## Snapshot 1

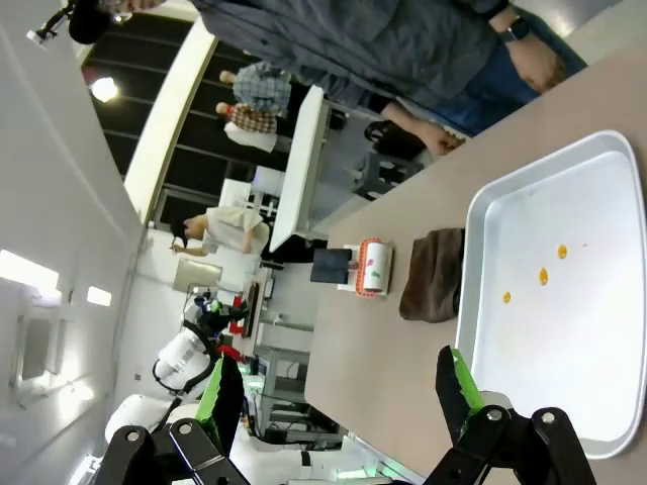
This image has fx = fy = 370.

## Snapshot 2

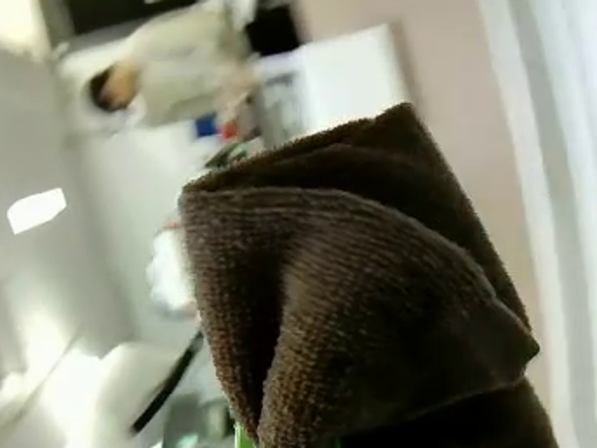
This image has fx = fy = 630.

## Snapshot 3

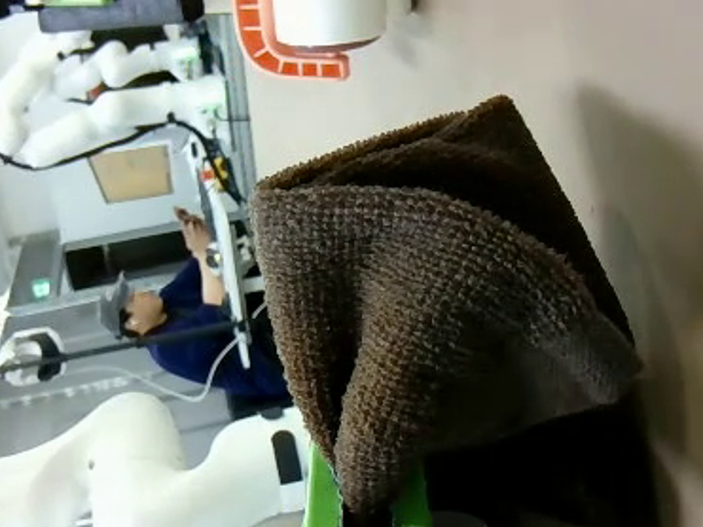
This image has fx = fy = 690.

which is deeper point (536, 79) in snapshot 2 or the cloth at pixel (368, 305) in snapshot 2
point (536, 79) in snapshot 2
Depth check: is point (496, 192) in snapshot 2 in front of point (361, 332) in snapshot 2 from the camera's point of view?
nope
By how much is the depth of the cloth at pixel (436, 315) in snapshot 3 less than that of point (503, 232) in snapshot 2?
35.6 centimetres
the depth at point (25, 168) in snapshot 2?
423.3 centimetres
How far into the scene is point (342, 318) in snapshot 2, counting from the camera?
11.6 centimetres
